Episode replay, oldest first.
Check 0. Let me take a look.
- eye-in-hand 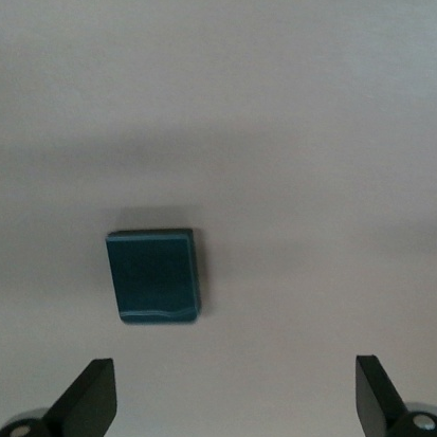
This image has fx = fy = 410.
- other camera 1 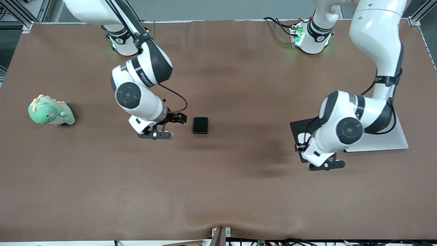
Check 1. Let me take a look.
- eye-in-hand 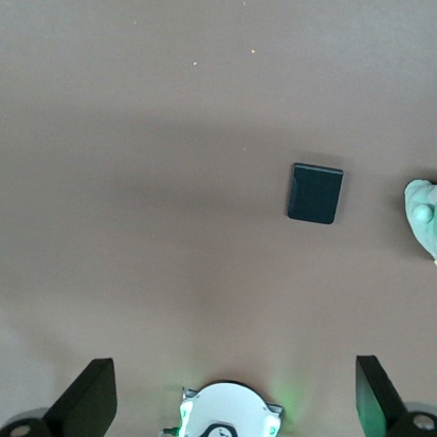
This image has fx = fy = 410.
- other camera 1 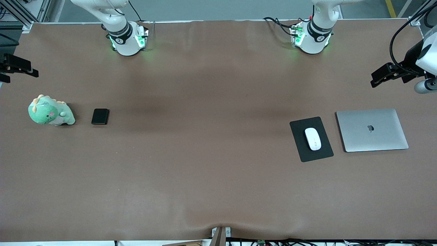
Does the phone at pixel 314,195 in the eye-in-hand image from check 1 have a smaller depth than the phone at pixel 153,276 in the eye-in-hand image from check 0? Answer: no
